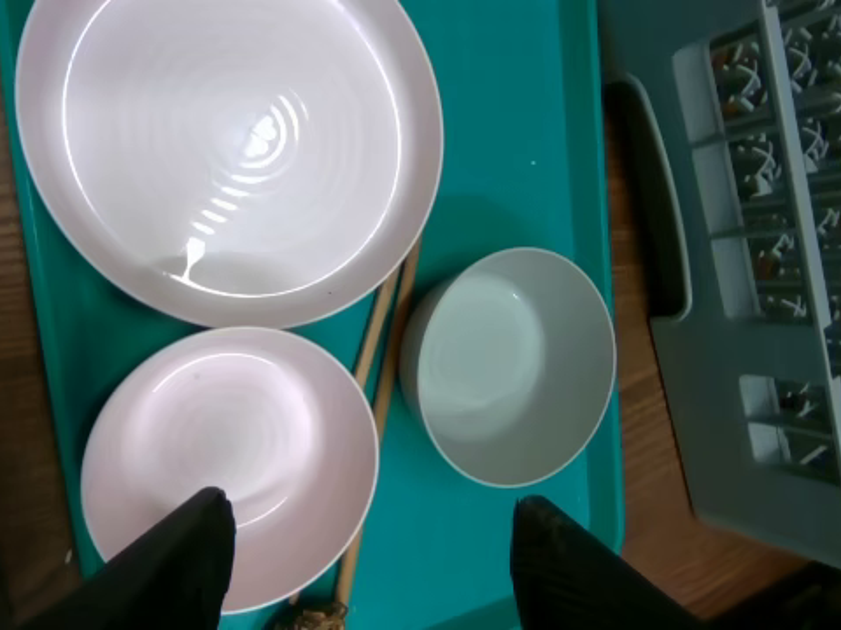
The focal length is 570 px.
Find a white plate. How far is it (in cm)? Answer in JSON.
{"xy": [230, 119], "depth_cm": 26.1}
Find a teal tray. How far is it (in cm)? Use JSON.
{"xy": [510, 49], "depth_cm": 32.1}
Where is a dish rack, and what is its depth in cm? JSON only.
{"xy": [780, 88], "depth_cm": 26.5}
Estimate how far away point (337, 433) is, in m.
0.271
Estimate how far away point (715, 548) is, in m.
0.419
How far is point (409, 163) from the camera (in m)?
0.290
